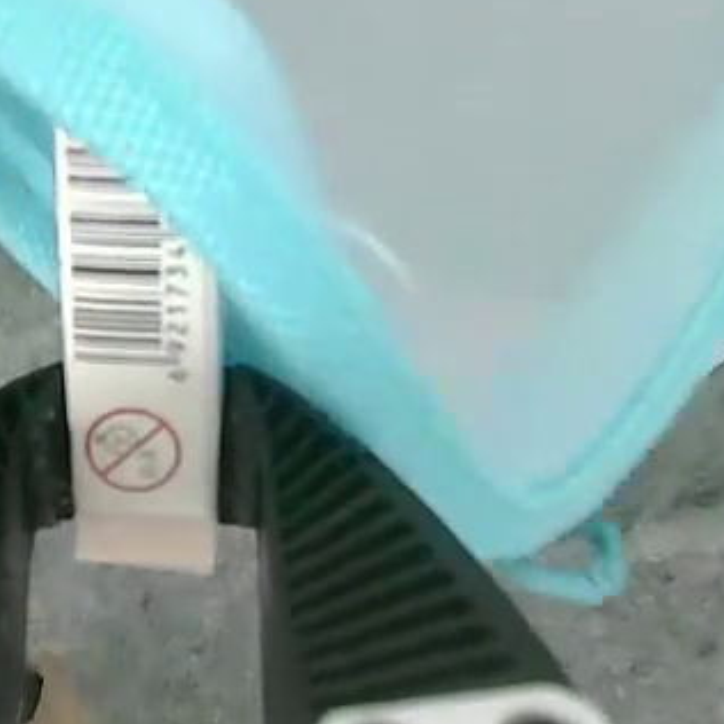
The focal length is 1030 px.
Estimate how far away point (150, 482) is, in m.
0.124
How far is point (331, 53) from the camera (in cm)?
22.0
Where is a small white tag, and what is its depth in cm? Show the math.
Location: (120, 285)
Endpoints: (62, 354), (220, 347)
Size in pixels = √((220 − 62)² + (354 − 347)²) = 158 px
Actual size ≈ 1.8 cm
Distance = focal length × actual size / size in pixels = 1030 × 1.8 / 158 = 11.7 cm
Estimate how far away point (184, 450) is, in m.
0.122
